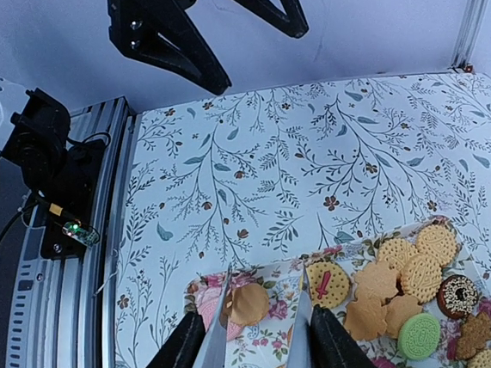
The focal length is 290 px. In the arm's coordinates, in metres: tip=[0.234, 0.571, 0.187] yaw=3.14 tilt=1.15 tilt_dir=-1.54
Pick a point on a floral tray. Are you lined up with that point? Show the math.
Floral tray: at (258, 350)
Where the gripper would land if lowered straight down: (274, 358)
Offset right in the image: about -0.014 m
Offset up in the image: about 0.008 m
Image right, in the arm's axes = (cos(yaw), sin(yaw)) = (cos(3.14), sin(3.14)) = (-1.000, 0.002)
Image up, in the arm's axes = (-sin(yaw), cos(yaw)) = (-0.002, -1.000)
Move = offset right * image right + offset up * image up = -0.014 * (-1.000, 0.002) + 0.008 * (-0.002, -1.000) = (0.014, -0.008) m
New position = tip + move = (0.234, 0.571) + (0.014, -0.008) = (0.248, 0.563) m
Distance to move = sqrt(0.014^2 + (-0.008)^2) = 0.016 m
Lined up (within 0.02 m)? 0.016 < 0.02, so yes
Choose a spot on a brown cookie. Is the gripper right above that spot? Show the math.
Brown cookie: at (475, 331)
Where the gripper would land if lowered straight down: (274, 358)
Offset right in the image: about 0.194 m
Offset up in the image: about -0.012 m (as if seen from straight overhead; perspective puts the point's pixel above the landing spot)
Image right, in the arm's axes = (cos(yaw), sin(yaw)) = (cos(3.14), sin(3.14)) = (-1.000, 0.002)
Image up, in the arm's axes = (-sin(yaw), cos(yaw)) = (-0.002, -1.000)
Move = offset right * image right + offset up * image up = 0.194 * (-1.000, 0.002) + (-0.012) * (-0.002, -1.000) = (-0.194, 0.012) m
New position = tip + move = (0.234, 0.571) + (-0.194, 0.012) = (0.040, 0.583) m
Distance to move = sqrt((-0.194)^2 + 0.012^2) = 0.194 m
Lined up (within 0.02 m)? 0.194 >= 0.02, so no
